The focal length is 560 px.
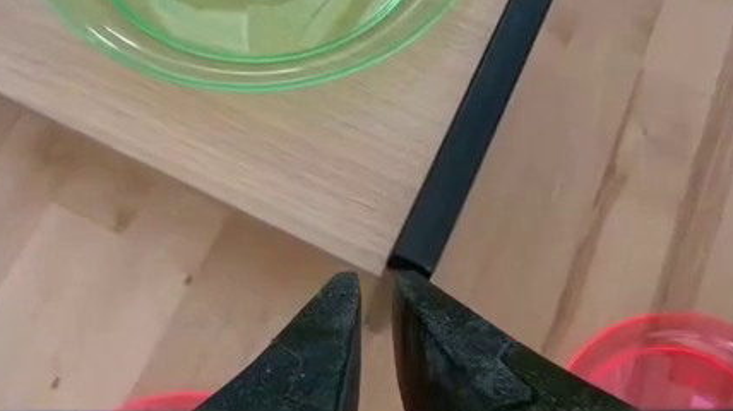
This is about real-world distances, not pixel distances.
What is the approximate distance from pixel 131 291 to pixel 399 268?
212 millimetres

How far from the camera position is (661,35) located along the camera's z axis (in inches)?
14.18

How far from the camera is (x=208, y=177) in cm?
16.6

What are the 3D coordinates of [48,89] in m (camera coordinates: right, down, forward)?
(-0.101, -0.037, 0.170)

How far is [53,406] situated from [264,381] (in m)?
0.269

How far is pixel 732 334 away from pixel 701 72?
16.0cm

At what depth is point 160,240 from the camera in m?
0.300

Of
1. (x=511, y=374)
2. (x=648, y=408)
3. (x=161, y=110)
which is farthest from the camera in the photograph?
(x=648, y=408)

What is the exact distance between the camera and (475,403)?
0.066 meters

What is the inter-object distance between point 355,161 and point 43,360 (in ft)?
0.713

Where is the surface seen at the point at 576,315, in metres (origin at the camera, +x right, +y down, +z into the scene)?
(0.113, 0.060, 0.306)

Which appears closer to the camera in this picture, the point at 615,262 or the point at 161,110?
the point at 161,110

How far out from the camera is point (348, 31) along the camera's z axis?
18.2 cm

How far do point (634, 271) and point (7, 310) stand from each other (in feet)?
1.121

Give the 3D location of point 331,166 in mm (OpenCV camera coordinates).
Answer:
(-11, -12, 169)

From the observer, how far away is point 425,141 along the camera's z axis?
0.570 ft

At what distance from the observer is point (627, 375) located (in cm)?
29.7

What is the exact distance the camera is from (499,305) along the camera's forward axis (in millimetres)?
304

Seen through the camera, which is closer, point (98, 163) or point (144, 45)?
point (144, 45)

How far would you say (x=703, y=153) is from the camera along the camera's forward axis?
1.113ft

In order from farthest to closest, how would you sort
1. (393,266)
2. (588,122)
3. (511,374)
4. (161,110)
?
(588,122) → (161,110) → (393,266) → (511,374)

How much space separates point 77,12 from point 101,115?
0.039 m

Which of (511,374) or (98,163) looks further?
(98,163)
